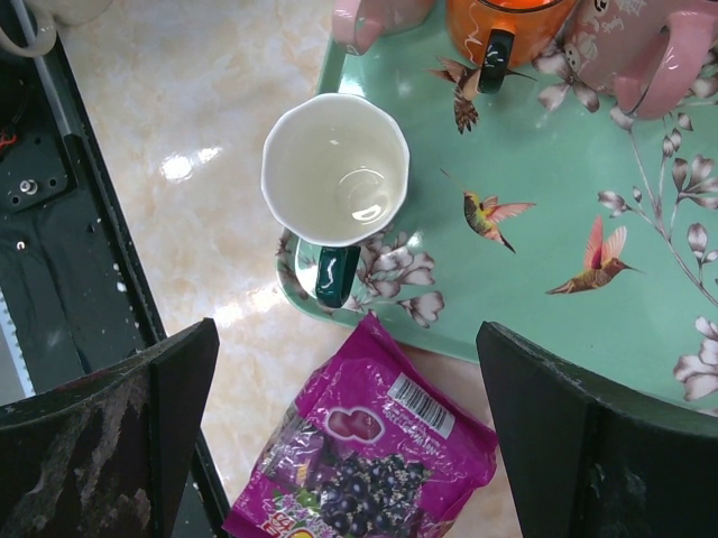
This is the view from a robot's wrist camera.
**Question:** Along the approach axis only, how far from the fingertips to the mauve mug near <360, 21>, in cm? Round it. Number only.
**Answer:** 20

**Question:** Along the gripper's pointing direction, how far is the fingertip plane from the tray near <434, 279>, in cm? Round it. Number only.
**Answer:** 14

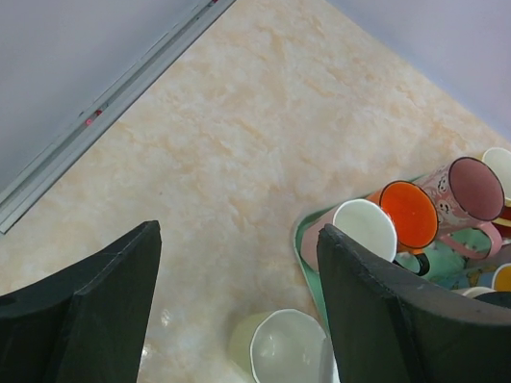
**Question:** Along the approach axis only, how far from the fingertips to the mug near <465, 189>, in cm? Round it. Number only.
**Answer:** 22

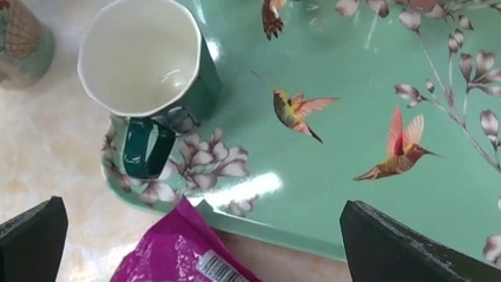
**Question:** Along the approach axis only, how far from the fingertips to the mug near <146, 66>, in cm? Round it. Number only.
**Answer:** 20

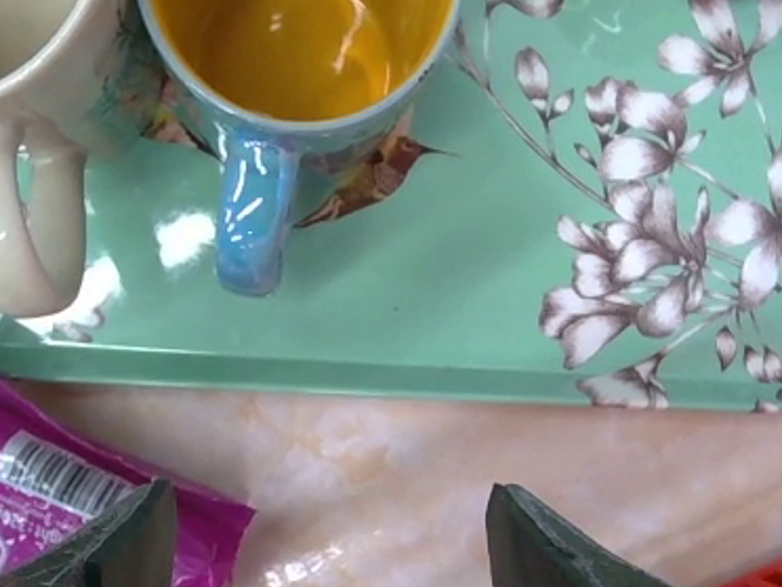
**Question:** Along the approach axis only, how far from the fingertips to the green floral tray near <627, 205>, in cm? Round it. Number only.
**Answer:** 19

